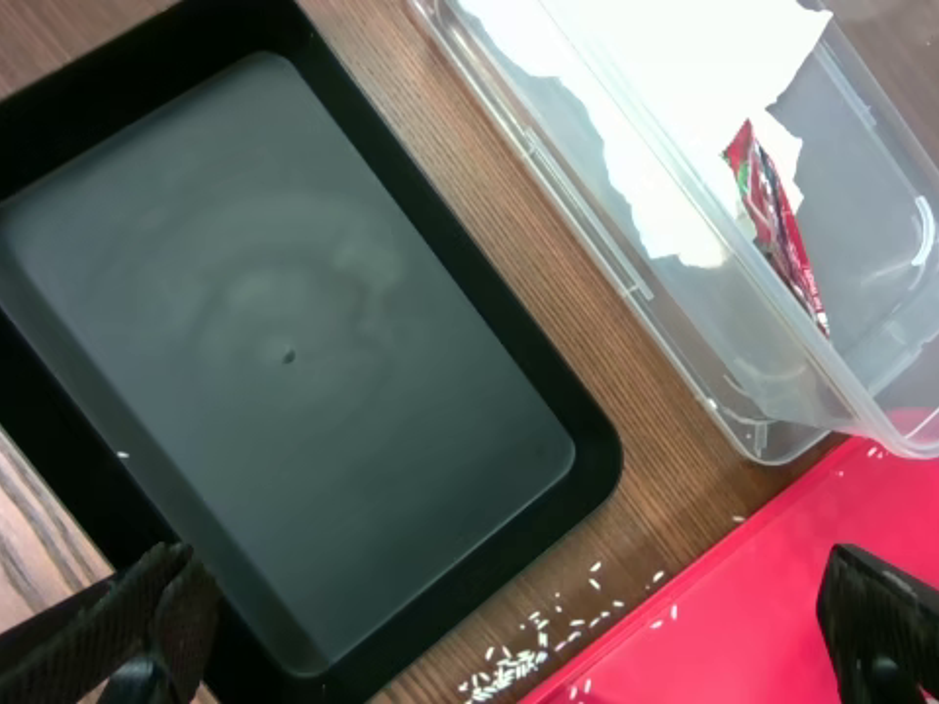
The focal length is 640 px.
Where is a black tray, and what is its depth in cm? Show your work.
Location: (292, 399)
Edge pixels: (44, 80), (452, 625)
Size in pixels = √((452 − 44)² + (625 − 80)²) = 681 px
Real size ≈ 28.3 cm
Distance from the camera = focal length × real size ÷ size in pixels = 640 × 28.3 ÷ 681 = 26.6 cm
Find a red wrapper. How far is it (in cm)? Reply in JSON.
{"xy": [765, 206], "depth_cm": 27.9}
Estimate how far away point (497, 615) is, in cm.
29.8
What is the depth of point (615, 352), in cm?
32.0
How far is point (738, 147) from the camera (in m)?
0.298
